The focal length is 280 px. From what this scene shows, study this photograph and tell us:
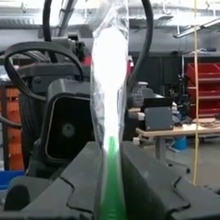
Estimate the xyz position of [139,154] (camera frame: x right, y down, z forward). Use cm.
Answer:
(0.9, 1.4, 9.3)

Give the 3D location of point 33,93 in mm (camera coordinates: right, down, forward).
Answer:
(-62, -13, 223)

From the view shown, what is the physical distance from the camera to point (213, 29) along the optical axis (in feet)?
17.31

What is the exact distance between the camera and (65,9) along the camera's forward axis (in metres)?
4.26

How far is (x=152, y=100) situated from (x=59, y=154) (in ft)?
6.88

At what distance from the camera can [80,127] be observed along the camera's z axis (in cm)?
17.6

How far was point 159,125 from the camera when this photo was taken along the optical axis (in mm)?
2237

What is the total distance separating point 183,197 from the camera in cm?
6.5

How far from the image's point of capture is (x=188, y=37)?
514.4cm

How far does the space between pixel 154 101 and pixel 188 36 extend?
332.1cm

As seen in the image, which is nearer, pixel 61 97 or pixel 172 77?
pixel 61 97

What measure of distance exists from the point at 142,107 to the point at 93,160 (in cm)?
216.6

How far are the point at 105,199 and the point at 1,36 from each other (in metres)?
5.33

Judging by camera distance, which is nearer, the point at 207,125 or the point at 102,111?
the point at 102,111

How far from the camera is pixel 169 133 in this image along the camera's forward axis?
219.3cm

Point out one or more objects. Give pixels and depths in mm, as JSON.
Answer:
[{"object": "wrapper", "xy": [110, 52], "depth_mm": 115}]

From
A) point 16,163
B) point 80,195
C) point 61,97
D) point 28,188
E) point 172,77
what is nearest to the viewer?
point 80,195

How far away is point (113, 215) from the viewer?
85 millimetres
